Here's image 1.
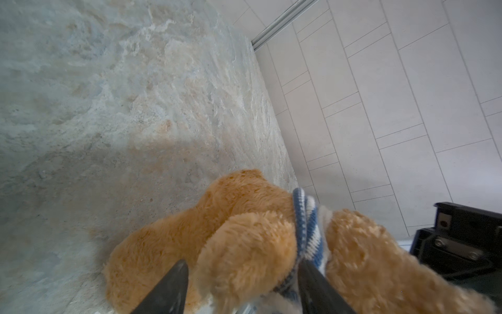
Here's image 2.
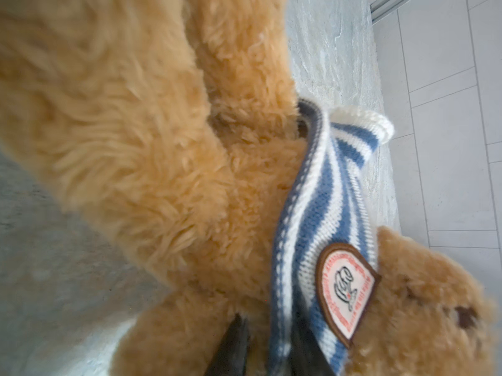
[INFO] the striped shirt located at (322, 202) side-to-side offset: Right by 1 inch.
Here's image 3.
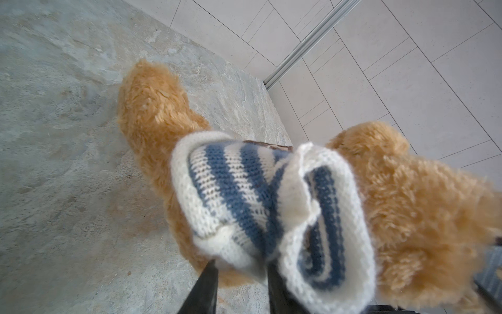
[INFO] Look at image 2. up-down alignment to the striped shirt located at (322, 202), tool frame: Up by 2 inches.
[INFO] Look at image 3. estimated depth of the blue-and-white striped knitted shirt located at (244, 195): 3 inches.
